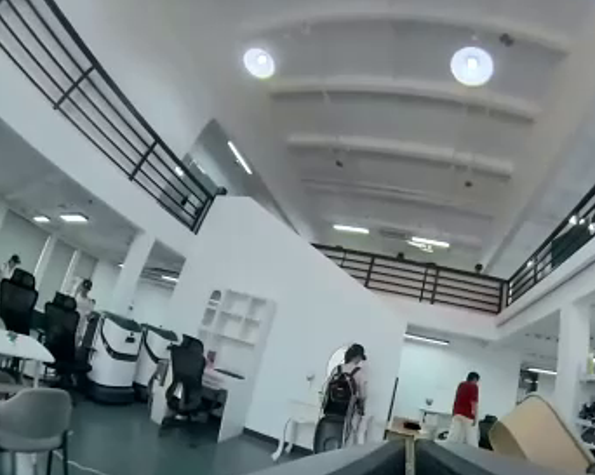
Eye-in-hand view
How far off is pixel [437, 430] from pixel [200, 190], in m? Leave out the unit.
6.63
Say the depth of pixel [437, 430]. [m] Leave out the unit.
3.64
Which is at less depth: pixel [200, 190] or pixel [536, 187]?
pixel [536, 187]
